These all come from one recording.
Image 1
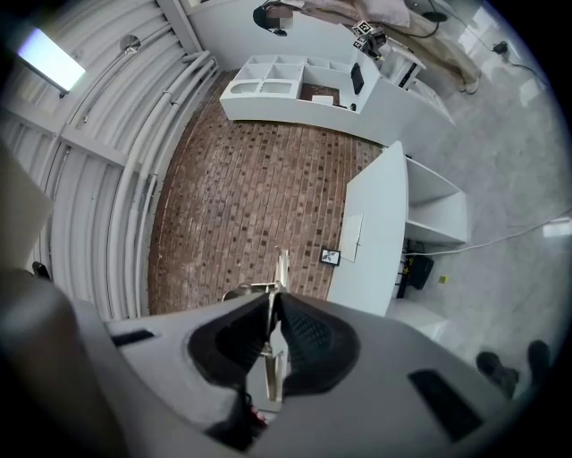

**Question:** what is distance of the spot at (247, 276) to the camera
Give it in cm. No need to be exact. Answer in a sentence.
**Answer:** From the lens, the spot at (247, 276) is about 103 cm away.

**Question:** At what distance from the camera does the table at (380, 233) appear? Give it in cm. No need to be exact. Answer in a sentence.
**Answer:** Judging by eye, the table at (380, 233) is 52 cm from the camera.

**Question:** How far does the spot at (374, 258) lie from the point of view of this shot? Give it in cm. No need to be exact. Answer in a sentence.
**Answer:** The distance between the camera and the spot at (374, 258) comes out to 53 cm.

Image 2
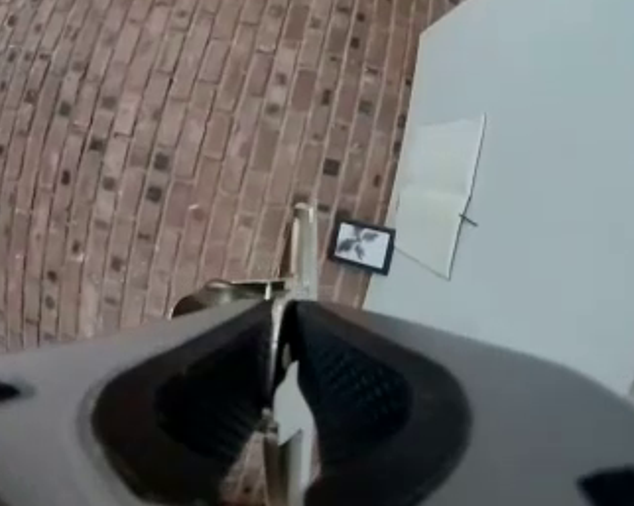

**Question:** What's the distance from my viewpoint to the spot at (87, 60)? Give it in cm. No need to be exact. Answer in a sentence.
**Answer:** The camera depth at the spot at (87, 60) is 51 cm.

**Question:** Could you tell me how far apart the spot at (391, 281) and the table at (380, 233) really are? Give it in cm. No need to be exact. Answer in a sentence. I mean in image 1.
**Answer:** The real-world distance between the spot at (391, 281) and the table at (380, 233) is approximately 22 cm.

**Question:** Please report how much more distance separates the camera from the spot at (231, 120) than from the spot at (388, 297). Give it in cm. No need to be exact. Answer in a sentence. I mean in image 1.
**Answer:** How much farther the spot at (231, 120) is than the spot at (388, 297) from the camera: 75 cm.

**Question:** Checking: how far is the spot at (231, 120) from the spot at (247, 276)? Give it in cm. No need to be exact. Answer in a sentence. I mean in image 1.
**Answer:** The actual distance between the spot at (231, 120) and the spot at (247, 276) is close to 153 cm.

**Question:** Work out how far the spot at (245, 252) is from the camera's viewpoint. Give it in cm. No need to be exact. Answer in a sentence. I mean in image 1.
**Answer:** The camera depth at the spot at (245, 252) is 104 cm.

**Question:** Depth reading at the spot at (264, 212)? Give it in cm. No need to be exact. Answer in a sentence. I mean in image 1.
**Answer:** The distance between the lens and the spot at (264, 212) is 106 cm.

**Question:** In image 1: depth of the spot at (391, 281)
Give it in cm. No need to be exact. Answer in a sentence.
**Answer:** Seen from the camera, the spot at (391, 281) lies at a depth of 39 cm.

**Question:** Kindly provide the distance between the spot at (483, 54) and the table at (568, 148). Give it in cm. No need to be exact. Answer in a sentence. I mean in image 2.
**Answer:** The distance separating the spot at (483, 54) and the table at (568, 148) is roughly 28 cm.

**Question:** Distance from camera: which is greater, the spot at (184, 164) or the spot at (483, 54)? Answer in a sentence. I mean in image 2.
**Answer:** Of the spot at (184, 164) and the spot at (483, 54), the one sitting further away is the spot at (184, 164).

